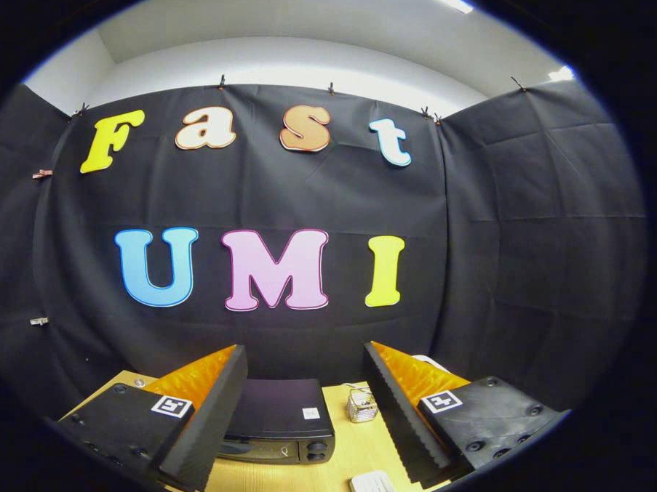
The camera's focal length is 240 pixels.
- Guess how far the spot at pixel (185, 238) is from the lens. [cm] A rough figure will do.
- 73 cm, roughly.
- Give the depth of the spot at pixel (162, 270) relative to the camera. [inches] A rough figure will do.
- Depth: 28 in.
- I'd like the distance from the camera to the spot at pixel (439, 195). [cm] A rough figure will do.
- Around 107 cm.
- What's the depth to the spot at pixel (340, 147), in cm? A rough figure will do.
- 91 cm or so.
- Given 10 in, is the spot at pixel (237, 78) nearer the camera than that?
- No.
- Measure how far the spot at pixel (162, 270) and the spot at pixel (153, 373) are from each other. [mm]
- Roughly 523 mm.
